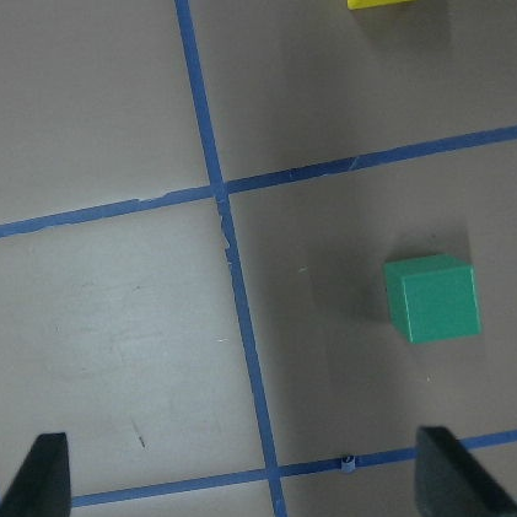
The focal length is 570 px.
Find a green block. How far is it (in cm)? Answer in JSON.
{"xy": [431, 290], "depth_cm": 39.0}
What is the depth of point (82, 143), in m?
0.437
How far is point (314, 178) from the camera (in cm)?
43.1
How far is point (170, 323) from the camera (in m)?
0.455
